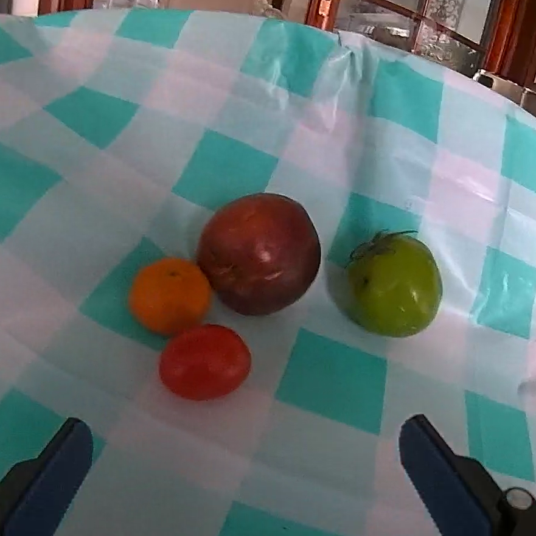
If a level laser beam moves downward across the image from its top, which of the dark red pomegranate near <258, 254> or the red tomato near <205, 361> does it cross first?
the dark red pomegranate
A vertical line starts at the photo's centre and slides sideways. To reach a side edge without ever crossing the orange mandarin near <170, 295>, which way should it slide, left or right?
right
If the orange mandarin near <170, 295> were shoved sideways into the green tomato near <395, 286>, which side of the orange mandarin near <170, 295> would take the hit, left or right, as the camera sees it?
right
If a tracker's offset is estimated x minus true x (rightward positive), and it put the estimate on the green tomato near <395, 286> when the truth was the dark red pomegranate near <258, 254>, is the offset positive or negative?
positive
